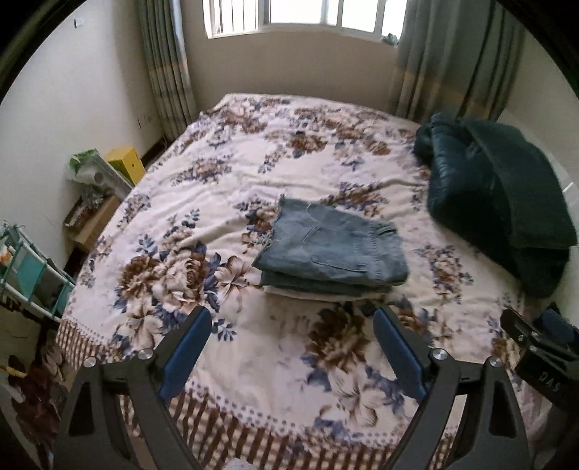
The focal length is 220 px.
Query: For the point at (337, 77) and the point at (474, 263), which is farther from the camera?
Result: the point at (337, 77)
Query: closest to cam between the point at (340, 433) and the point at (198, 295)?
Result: the point at (340, 433)
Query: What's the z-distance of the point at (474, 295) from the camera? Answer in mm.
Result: around 556 mm
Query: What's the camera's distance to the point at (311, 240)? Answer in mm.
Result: around 512 mm
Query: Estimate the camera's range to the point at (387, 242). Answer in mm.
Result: around 513 mm
